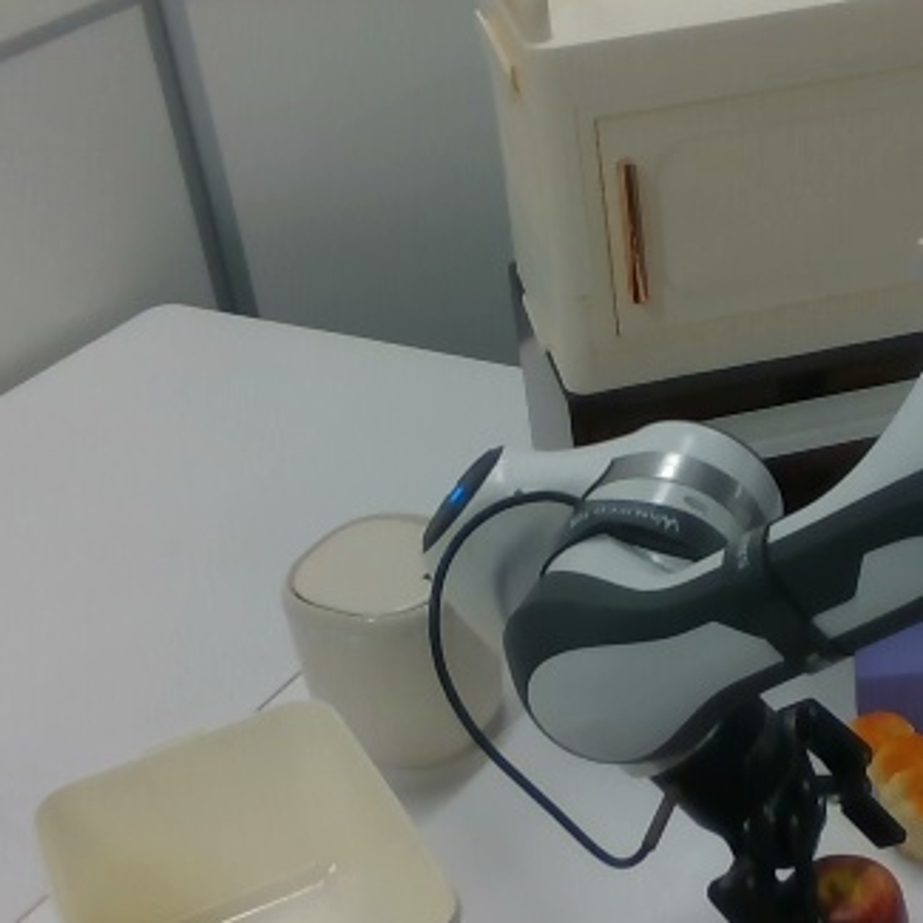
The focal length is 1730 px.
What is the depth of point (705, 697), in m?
0.74
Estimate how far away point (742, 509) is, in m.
0.81
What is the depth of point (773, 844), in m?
0.93
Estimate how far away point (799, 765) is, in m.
0.97
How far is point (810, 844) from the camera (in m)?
0.95
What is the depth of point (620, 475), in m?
0.81
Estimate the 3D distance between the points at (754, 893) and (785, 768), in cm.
6.7
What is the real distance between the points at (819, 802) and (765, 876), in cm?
5.2
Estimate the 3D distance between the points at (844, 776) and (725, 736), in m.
0.11
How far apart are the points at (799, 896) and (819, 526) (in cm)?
31.7
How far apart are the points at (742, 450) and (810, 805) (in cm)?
23.8
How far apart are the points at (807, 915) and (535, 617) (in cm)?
28.3
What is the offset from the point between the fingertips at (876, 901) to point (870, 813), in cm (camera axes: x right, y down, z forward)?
-0.1, -4.7, 1.8
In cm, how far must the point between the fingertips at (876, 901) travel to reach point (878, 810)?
5.1
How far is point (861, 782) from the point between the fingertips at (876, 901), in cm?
6.8
